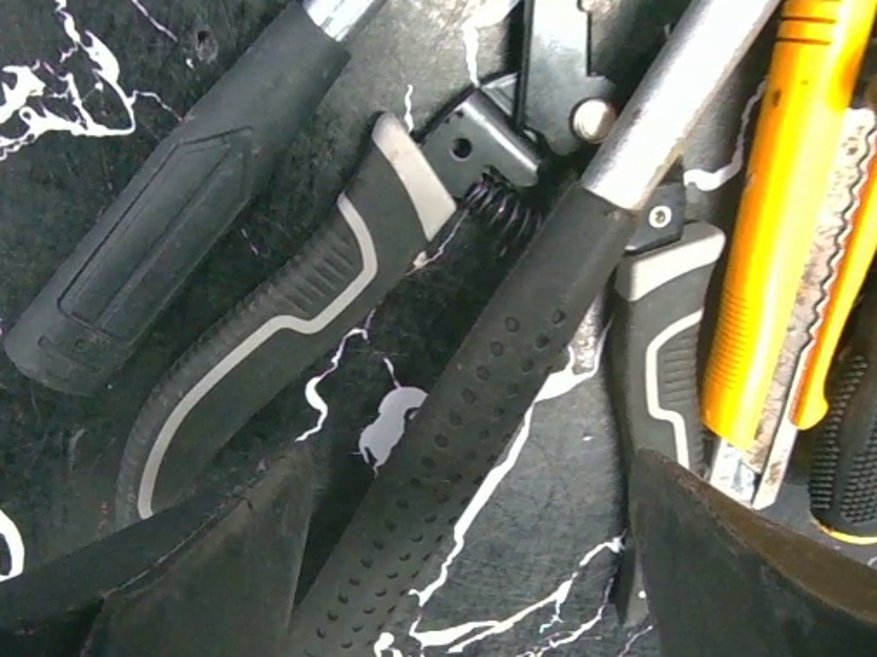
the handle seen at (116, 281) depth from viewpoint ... 12.8 cm
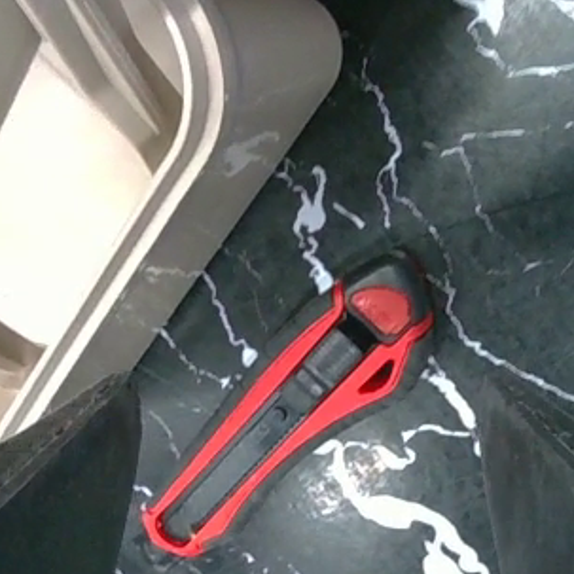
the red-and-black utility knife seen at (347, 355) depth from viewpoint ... 24.3 cm
